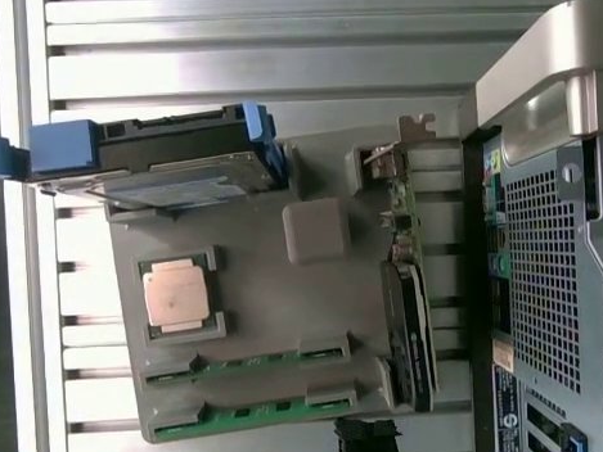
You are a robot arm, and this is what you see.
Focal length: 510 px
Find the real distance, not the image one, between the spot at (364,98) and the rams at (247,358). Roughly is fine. ~21 cm
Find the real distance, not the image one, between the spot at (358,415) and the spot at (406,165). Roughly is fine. ~19 cm
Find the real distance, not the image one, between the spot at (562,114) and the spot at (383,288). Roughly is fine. ~15 cm
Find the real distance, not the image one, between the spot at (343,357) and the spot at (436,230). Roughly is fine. ~12 cm
